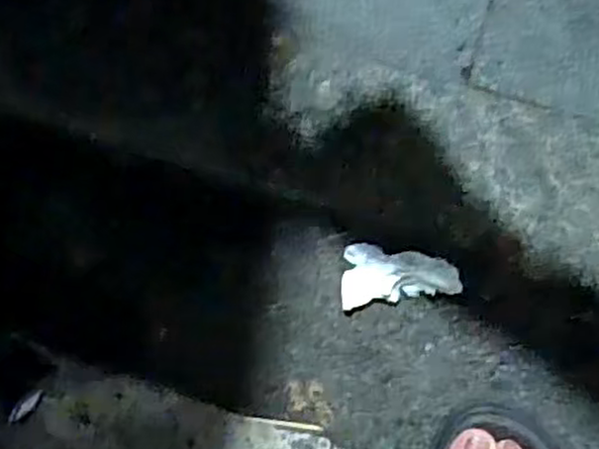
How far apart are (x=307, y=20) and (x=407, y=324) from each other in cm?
22.7

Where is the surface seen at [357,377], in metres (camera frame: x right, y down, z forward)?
(0.042, 0.111, 0.533)

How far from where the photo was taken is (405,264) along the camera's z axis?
20.18 inches

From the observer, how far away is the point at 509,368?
1.684 feet

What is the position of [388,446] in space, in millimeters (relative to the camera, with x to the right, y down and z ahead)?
(65, 162, 534)

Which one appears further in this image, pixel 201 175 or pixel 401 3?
pixel 201 175

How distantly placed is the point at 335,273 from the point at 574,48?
0.22m

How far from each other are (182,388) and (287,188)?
17.0 cm

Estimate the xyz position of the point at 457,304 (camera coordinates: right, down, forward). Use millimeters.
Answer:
(113, 57, 520)

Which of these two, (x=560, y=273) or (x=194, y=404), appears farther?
(x=194, y=404)

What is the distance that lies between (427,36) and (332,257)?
169 mm

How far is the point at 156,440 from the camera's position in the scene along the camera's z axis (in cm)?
56.4

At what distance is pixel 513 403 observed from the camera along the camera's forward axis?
0.51m

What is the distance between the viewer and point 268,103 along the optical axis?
0.53 meters

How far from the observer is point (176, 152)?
0.55 metres

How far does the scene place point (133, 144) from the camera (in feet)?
1.81

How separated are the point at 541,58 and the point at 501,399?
0.24 metres

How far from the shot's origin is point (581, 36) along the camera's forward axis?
47.8 cm

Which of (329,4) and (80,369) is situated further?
(80,369)

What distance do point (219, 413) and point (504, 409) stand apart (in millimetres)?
208

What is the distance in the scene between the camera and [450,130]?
0.50 m
